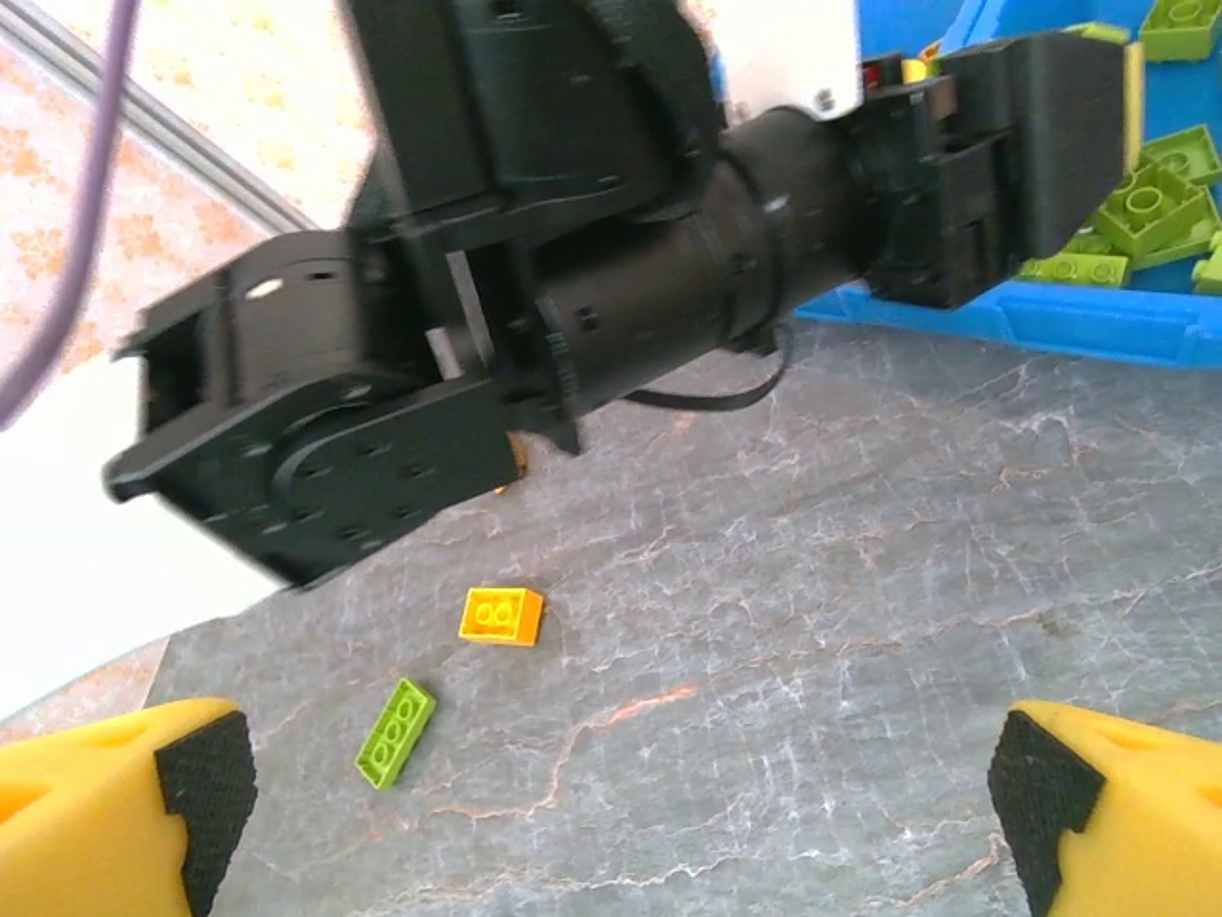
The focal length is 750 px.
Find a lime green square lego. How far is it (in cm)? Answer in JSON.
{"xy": [409, 707], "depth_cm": 49.3}
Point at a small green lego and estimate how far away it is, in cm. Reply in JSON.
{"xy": [1156, 205], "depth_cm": 33.3}
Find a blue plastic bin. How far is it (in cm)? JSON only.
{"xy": [1152, 323], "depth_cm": 30.2}
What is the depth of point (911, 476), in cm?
38.4
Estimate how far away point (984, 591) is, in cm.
34.3
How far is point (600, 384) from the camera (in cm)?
18.5
